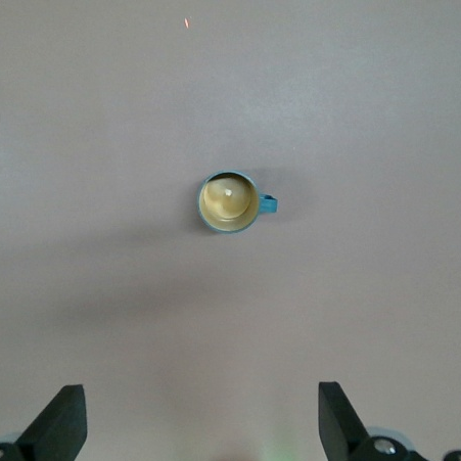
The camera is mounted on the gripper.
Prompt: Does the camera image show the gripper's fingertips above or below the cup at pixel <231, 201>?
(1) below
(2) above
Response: 1

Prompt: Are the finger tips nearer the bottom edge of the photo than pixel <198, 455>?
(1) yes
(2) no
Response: 2

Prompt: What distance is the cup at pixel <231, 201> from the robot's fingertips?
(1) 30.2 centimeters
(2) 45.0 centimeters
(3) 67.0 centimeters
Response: 2

